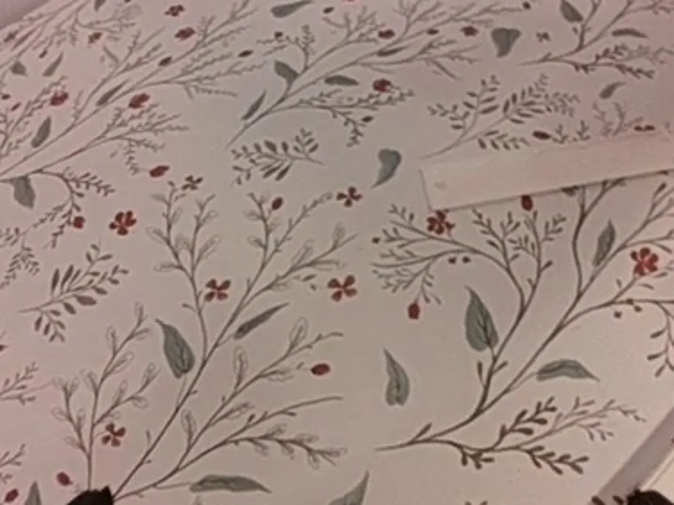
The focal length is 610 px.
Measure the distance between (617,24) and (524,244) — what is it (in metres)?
0.200

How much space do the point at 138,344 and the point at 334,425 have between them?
10.6 centimetres

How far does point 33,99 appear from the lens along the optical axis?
41.9 centimetres

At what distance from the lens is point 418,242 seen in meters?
0.296

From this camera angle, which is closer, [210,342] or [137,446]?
[137,446]

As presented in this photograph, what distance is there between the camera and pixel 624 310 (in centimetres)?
25.7

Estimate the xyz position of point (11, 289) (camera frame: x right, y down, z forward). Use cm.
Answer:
(-18.7, 2.3, 31.9)

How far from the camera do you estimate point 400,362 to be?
26.3 centimetres

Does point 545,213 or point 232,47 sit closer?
point 545,213

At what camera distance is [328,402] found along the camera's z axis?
257mm

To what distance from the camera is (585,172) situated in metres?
0.300

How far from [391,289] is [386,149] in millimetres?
89

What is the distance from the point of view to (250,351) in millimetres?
276

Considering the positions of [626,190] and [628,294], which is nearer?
[628,294]

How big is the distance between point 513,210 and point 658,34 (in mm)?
190

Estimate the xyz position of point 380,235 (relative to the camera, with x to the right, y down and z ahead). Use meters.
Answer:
(0.022, -0.008, 0.302)

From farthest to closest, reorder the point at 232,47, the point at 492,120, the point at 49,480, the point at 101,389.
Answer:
1. the point at 232,47
2. the point at 492,120
3. the point at 101,389
4. the point at 49,480

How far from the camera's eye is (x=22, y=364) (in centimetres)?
29.0

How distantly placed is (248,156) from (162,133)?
6.7cm

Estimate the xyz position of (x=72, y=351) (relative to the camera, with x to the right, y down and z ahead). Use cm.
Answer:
(-13.5, 5.1, 29.1)

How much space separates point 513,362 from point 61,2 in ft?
1.641

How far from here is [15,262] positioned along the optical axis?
330 mm

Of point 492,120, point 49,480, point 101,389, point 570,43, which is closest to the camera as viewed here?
point 49,480
